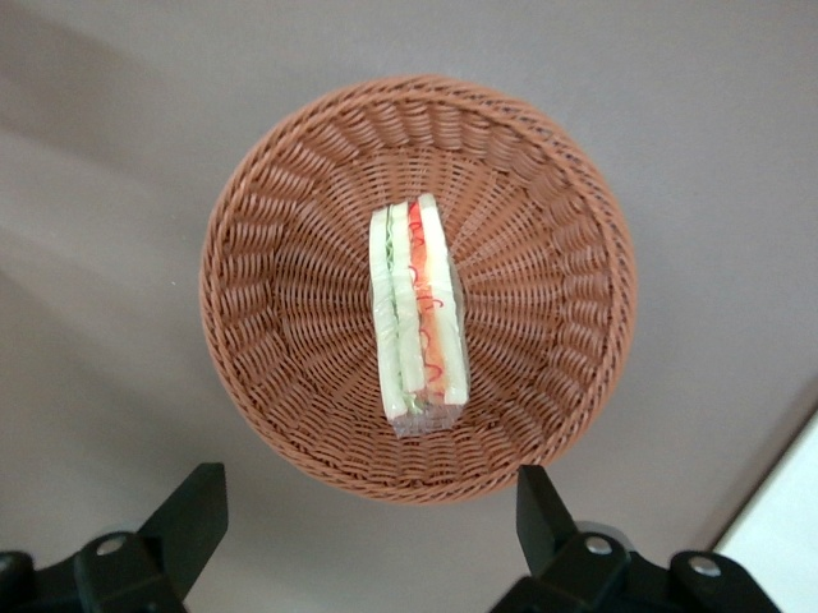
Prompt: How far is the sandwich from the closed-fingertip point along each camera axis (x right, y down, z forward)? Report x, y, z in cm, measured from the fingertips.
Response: 1.6, -5.6, 12.1

